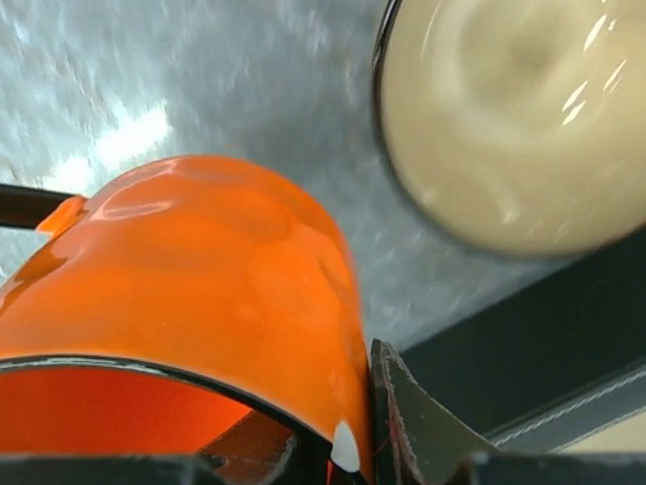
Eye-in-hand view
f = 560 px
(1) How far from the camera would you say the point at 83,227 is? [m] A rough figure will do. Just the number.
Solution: 0.11
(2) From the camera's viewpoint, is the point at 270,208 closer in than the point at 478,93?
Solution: yes
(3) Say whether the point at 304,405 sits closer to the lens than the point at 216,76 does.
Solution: yes
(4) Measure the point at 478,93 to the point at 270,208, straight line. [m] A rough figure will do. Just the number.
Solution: 0.13
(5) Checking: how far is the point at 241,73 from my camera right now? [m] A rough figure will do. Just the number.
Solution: 0.23
